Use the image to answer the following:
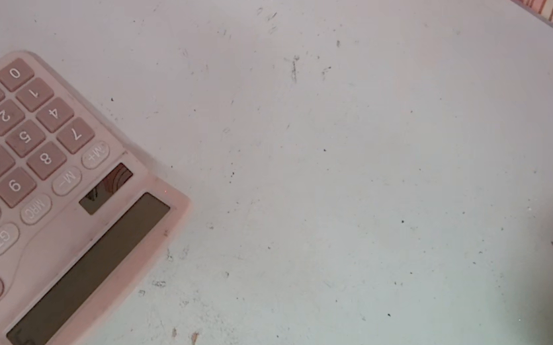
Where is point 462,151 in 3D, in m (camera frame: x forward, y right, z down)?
(0.415, 0.140, -0.015)

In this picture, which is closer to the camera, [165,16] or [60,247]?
[60,247]

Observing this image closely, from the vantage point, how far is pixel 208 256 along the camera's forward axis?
0.896 feet

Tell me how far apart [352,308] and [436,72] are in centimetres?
21.7

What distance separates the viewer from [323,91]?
0.364m

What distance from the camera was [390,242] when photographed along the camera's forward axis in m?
0.348

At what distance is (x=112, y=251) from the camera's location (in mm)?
210

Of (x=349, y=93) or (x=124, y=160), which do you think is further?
(x=349, y=93)

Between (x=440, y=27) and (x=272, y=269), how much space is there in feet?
0.924

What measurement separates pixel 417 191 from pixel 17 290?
0.293 m

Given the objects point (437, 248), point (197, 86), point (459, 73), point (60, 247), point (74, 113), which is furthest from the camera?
point (459, 73)

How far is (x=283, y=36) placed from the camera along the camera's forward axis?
36.2 centimetres

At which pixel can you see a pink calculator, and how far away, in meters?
(15,212), 0.200 meters

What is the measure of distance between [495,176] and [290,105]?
0.186 metres

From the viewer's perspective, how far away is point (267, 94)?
0.336 m

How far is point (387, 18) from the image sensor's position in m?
0.427

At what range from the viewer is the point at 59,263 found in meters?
0.199

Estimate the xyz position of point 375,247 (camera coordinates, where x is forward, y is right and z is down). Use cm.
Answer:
(34.0, 6.2, 4.9)
